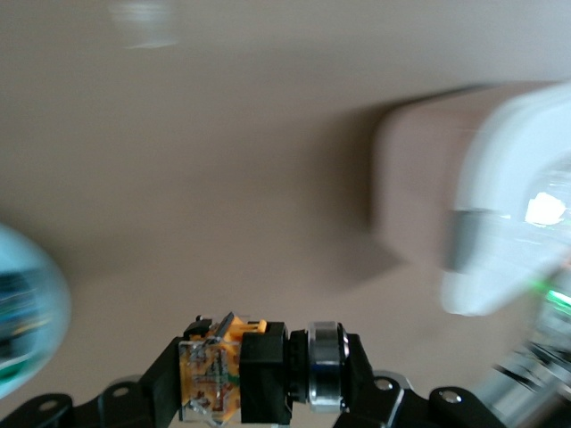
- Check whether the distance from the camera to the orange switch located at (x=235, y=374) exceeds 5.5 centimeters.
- Yes
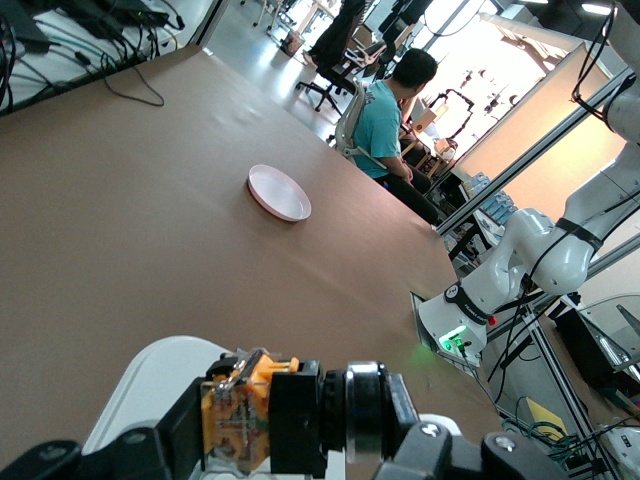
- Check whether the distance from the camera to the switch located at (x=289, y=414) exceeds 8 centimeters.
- Yes
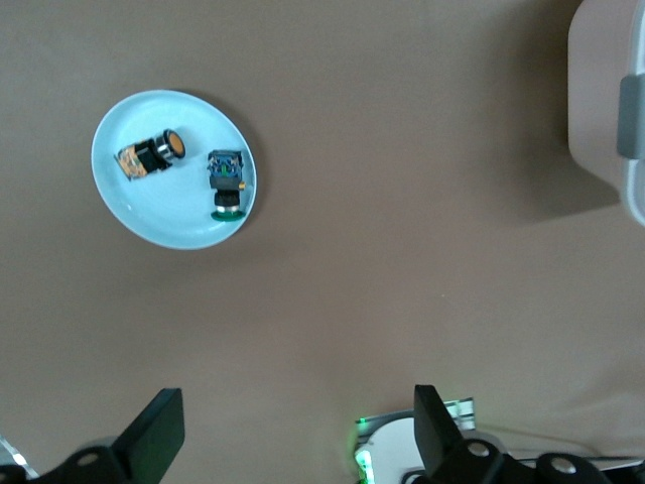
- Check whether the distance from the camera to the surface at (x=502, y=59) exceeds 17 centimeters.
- Yes
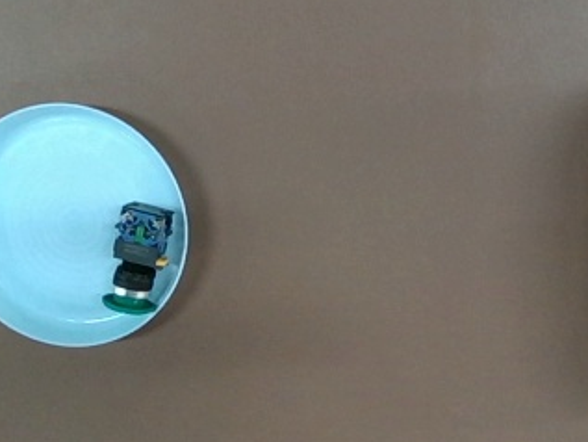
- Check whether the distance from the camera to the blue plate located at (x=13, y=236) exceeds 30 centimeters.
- Yes
